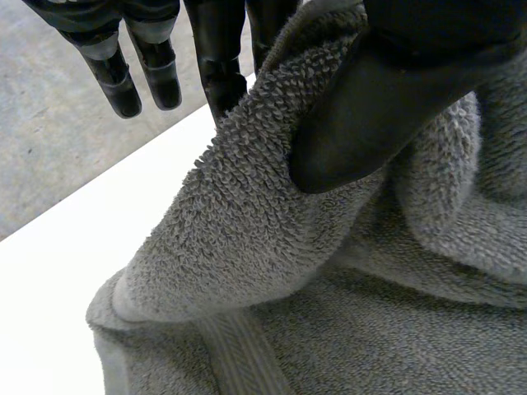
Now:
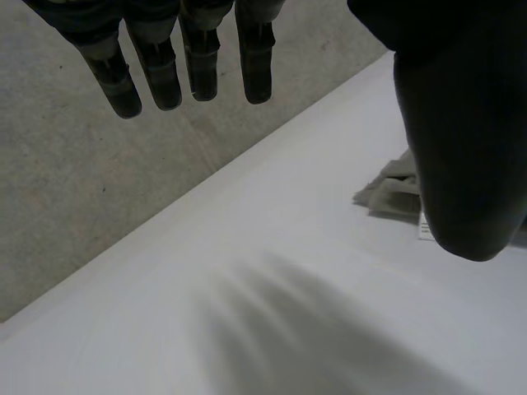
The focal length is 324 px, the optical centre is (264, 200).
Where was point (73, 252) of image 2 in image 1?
out of view
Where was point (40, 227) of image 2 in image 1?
out of view
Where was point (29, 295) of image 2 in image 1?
out of view
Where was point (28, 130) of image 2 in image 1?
out of view
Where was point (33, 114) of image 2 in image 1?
out of view
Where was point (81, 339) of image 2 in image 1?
out of view
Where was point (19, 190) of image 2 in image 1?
out of view
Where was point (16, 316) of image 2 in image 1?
out of view
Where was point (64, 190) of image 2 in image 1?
out of view
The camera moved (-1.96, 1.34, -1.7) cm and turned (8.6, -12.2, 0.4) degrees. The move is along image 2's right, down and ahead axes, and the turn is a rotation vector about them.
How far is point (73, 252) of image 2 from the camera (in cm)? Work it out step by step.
Match in image 1: out of view, so can't triangulate
Estimated depth ~ 61.7 cm
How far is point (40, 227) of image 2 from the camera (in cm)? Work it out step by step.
Match in image 1: out of view, so can't triangulate
Estimated depth ~ 58.9 cm
